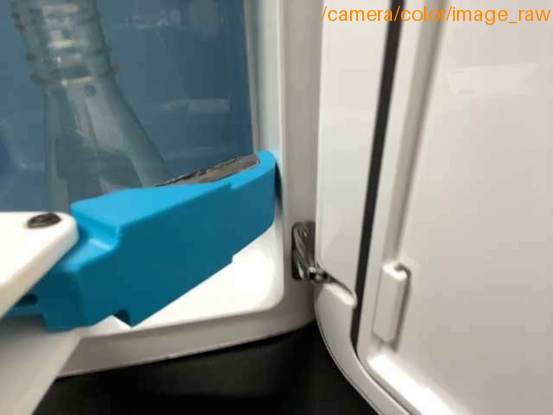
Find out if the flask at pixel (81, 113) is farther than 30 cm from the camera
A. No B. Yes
A.
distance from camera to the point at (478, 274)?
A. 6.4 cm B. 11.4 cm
B.
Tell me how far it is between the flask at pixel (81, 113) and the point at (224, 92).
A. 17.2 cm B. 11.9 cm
A.
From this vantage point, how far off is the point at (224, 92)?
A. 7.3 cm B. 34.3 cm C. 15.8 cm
B.
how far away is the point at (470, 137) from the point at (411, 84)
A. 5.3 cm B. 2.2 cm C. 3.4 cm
B.
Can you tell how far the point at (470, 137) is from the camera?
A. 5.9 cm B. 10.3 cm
B.
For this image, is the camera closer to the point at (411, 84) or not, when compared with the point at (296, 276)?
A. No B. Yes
B.
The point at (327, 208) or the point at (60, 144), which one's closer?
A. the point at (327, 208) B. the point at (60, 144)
A.
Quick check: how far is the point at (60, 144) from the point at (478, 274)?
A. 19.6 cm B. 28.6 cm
A.
